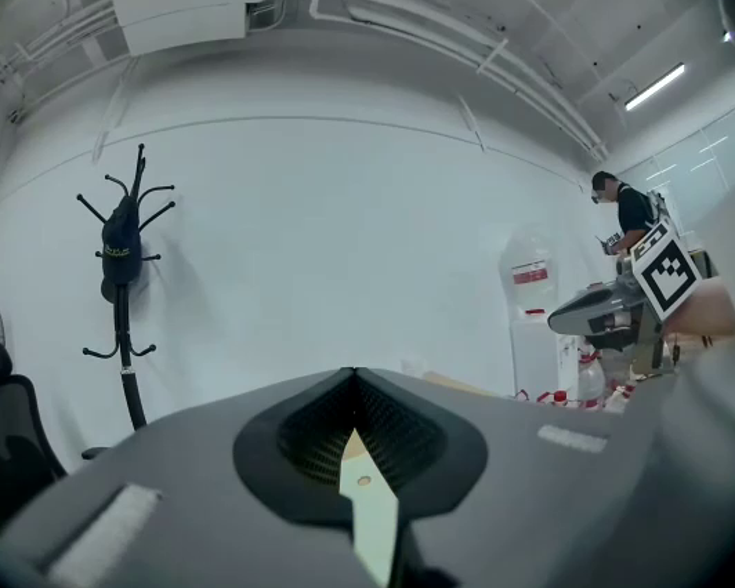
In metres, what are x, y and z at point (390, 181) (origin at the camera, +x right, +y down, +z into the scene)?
(0.123, -0.567, 0.963)

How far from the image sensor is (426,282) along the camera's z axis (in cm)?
96.3

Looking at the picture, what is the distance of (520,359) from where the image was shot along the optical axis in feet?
3.491

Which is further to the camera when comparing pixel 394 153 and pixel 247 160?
pixel 394 153

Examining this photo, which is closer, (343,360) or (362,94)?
(343,360)

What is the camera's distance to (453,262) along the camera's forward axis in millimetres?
1033

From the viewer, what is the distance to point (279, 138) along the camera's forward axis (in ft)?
2.611

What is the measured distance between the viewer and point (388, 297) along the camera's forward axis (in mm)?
894

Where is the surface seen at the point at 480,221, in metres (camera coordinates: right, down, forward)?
(0.689, -0.424, 1.144)

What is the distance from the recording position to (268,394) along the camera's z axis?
83 mm

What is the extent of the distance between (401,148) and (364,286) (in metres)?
0.838

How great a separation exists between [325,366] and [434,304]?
558 millimetres

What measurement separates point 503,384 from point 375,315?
899 mm

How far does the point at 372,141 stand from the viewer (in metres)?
0.962

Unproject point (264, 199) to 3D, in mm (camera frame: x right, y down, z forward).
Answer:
(-430, -393, 755)

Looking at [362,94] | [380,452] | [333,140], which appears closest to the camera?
[380,452]

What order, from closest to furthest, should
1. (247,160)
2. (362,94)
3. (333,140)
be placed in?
(247,160)
(333,140)
(362,94)

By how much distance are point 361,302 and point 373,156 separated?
761mm

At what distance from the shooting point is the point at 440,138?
3.746 ft

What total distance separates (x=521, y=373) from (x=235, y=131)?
6.611ft

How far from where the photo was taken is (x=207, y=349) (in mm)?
641

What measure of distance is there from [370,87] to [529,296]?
1666 mm

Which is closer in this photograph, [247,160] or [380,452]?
[380,452]
